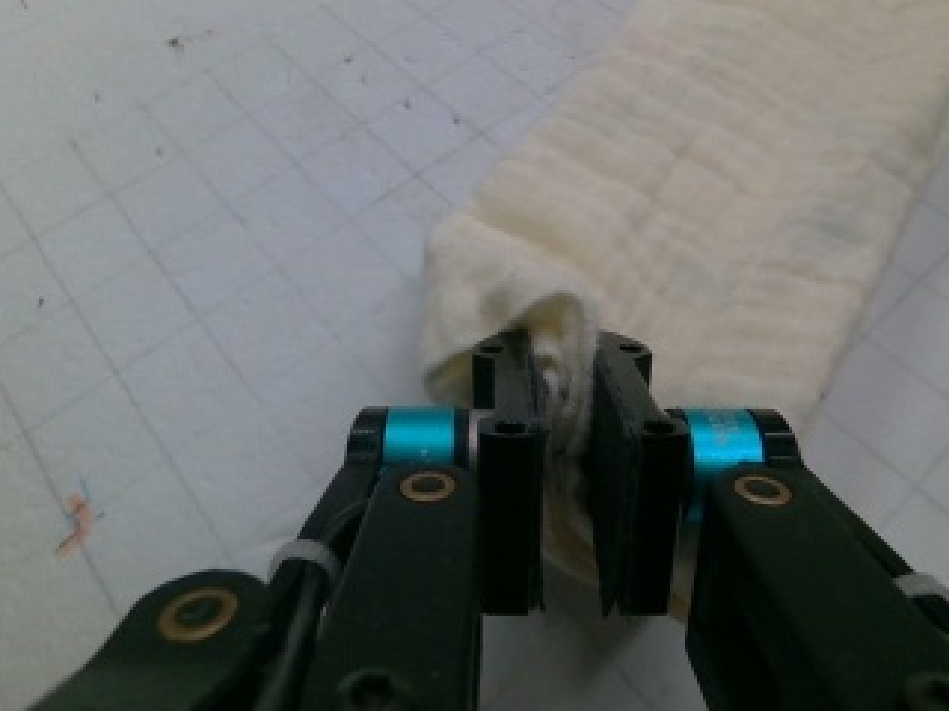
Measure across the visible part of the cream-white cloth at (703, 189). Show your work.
Physical size ≈ 7.2 cm
Edges: (548, 112), (875, 275)
Apparent size = √((875 − 548)² + (275 − 112)²) = 365 px
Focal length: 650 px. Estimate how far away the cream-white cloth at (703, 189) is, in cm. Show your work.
Depth = focal length × physical size / apparent size = 650 × 7.2 / 365 = 12.8 cm
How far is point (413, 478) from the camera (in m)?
0.070
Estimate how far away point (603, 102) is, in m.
0.140
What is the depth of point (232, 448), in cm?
12.3
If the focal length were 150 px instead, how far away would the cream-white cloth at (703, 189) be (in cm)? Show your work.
Depth = focal length × physical size / apparent size = 150 × 7.2 / 365 = 3.0 cm
